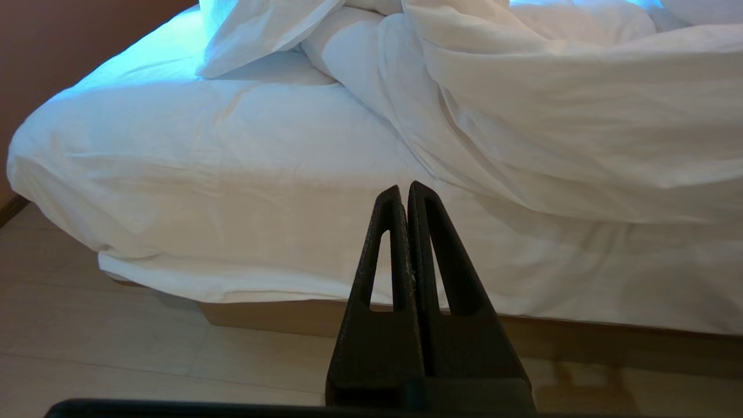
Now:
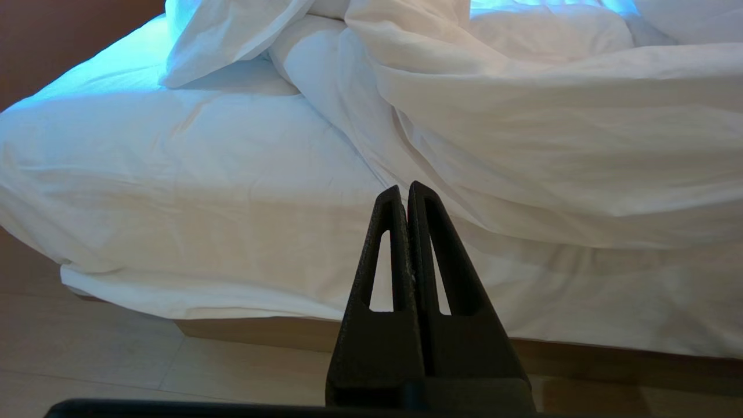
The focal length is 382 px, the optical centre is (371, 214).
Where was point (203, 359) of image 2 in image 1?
[229, 347]
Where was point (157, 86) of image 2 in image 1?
[193, 76]
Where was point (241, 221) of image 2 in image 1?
[283, 204]
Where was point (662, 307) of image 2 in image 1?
[692, 285]
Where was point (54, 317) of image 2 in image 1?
[81, 307]
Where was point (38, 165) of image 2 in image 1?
[85, 152]
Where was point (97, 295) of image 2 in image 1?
[135, 280]
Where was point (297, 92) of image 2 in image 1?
[333, 81]
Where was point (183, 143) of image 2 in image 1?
[226, 130]
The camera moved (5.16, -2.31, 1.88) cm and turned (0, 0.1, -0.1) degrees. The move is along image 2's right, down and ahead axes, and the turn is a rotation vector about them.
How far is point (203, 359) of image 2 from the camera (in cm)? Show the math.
Match in image 1: (229, 347)
Lens distortion: small
With the camera's turn undone = (229, 347) rotated by (0, -0.1, 0.1) degrees = (228, 347)
Disparity in x = 228 − 203 = 25 px
Pixels from centre = 228 − 371 = -143 px
Depth = (focal length × move right − pixels from centre × move ahead) ÷ disparity = (382 × 5.16 − (-143) × 1.88) ÷ 25 = (1971.12 − (-268.84)) ÷ 25 = 2239.96 ÷ 25 = 89.6 cm
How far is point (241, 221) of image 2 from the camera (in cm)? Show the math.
Match in image 1: (283, 204)
Lens distortion: small
With the camera's turn undone = (283, 204) rotated by (0, -0.1, 0.1) degrees = (282, 204)
Disparity in x = 282 − 241 = 41 px
Pixels from centre = 282 − 371 = -89 px
Depth = (focal length × move right − pixels from centre × move ahead) ÷ disparity = (382 × 5.16 − (-89) × 1.88) ÷ 41 = (1971.12 − (-167.32)) ÷ 41 = 2138.44 ÷ 41 = 52.2 cm
